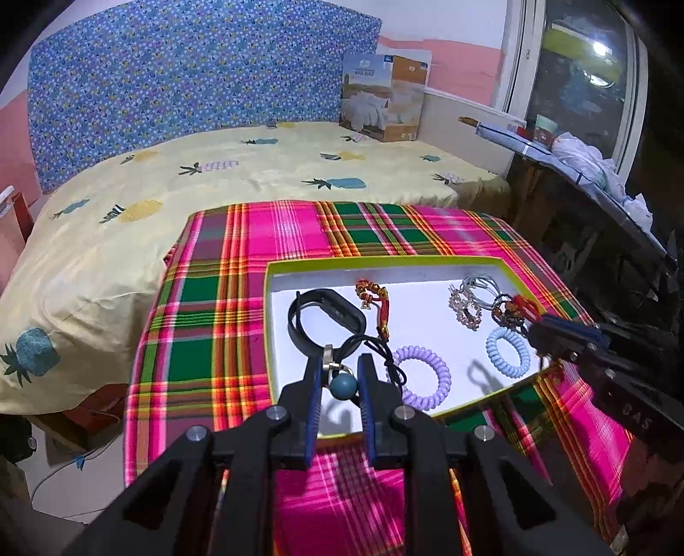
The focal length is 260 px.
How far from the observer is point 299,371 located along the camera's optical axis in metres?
0.18

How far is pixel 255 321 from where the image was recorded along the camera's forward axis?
0.21 meters

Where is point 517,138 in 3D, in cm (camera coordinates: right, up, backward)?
(44.5, 38.4, -45.3)

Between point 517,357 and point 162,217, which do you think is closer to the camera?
point 517,357

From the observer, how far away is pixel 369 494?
0.13 metres

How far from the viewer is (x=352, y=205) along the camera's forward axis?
0.39 metres

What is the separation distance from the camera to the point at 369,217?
37.0cm

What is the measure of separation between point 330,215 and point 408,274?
15.2 cm

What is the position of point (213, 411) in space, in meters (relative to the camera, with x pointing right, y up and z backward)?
(-0.084, -0.079, -0.151)

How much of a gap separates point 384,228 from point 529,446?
1.038 ft

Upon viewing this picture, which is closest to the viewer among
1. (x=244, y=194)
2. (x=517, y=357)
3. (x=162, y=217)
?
(x=517, y=357)

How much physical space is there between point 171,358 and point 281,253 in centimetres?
16.1

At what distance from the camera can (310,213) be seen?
13.95 inches

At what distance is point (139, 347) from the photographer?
174 mm

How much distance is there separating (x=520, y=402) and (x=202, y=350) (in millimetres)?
275

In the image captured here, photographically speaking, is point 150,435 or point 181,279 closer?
point 150,435

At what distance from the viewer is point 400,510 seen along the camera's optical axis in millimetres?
118
